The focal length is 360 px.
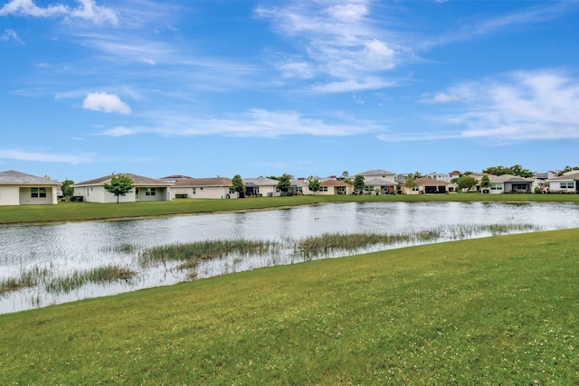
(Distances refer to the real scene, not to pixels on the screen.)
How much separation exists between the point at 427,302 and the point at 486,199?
7572 centimetres

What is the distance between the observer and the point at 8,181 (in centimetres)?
5588

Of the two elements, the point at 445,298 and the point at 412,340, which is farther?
the point at 445,298

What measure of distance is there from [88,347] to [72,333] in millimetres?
1242

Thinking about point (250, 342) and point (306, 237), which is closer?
point (250, 342)

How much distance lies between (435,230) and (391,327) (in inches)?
1042

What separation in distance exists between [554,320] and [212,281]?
1178 centimetres

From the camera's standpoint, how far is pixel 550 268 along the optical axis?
12.0 metres

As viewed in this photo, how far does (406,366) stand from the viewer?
684 centimetres

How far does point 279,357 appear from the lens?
24.4ft

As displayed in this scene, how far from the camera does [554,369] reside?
20.9 ft

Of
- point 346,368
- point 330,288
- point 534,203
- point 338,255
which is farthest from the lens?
point 534,203

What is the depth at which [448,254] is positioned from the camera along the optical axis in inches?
650

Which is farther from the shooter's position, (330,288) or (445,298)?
(330,288)

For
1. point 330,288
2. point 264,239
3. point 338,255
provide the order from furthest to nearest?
point 264,239, point 338,255, point 330,288

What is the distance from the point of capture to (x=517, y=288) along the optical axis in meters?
10.1

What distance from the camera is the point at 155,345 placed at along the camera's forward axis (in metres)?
8.24

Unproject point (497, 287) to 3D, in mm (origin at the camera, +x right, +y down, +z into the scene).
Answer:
(6016, 2726, 10445)

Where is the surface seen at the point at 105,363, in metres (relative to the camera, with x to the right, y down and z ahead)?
(-3.87, 3.60, 7.58)

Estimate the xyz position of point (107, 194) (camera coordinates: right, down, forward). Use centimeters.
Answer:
(-3426, 34, 6775)

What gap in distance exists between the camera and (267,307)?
33.2 ft

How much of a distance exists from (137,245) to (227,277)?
42.7 ft

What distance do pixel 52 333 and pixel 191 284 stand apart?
6206 mm
